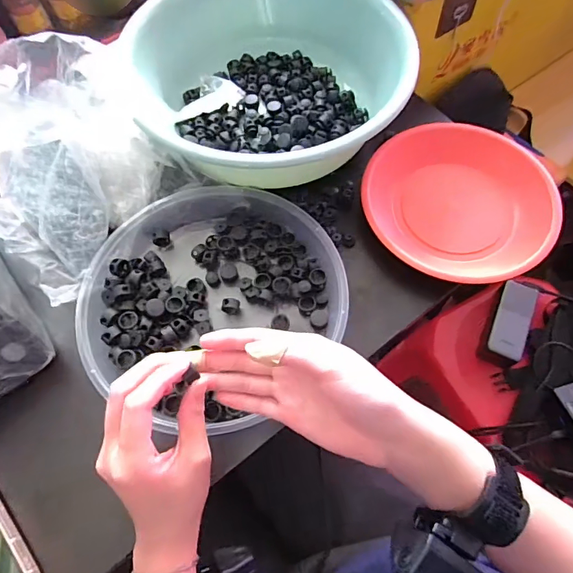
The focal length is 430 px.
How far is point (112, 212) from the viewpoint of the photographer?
0.47m

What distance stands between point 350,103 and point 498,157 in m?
0.18

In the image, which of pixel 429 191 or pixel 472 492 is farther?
pixel 429 191

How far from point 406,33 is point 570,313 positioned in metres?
0.53

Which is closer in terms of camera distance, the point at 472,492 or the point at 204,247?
the point at 472,492

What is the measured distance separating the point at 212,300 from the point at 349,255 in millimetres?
147

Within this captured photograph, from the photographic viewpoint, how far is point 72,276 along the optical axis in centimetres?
41.5

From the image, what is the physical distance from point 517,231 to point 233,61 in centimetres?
40.1

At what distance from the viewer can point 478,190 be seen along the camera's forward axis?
1.494 feet

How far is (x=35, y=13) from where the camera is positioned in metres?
1.58

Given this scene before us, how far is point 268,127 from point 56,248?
0.26 meters

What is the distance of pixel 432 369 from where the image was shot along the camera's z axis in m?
0.71

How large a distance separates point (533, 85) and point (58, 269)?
3.116 feet

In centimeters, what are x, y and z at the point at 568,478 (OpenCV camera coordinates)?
(39.0, 26.5, 58.8)

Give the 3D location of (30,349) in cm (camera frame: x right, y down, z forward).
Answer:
(-21.4, 5.2, 37.2)

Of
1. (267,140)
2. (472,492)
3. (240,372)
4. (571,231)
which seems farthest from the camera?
(571,231)

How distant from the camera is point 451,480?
266 millimetres

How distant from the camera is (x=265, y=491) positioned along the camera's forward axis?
543 millimetres

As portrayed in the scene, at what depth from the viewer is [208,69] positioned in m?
0.55

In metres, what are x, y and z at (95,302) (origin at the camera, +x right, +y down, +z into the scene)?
(-0.174, 0.014, 0.403)

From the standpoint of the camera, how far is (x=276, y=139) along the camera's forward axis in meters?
0.48

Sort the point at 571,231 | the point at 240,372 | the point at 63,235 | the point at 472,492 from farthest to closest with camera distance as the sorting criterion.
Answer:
the point at 571,231, the point at 63,235, the point at 240,372, the point at 472,492
